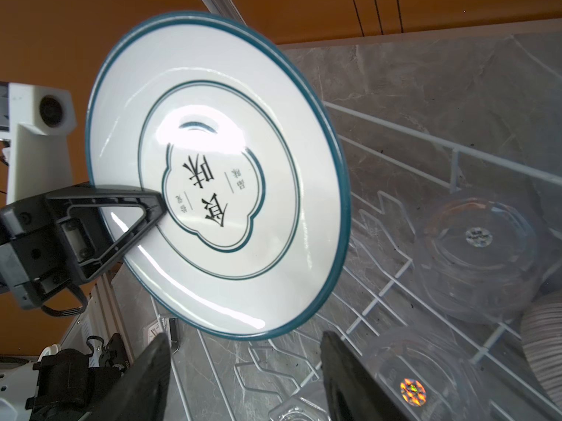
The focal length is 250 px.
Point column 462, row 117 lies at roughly 34 cm from the camera.
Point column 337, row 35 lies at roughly 54 cm from the camera.
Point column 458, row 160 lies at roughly 32 cm from the camera.
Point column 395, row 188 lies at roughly 34 cm from the camera.
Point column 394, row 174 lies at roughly 35 cm from the camera.
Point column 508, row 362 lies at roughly 24 cm from the camera.
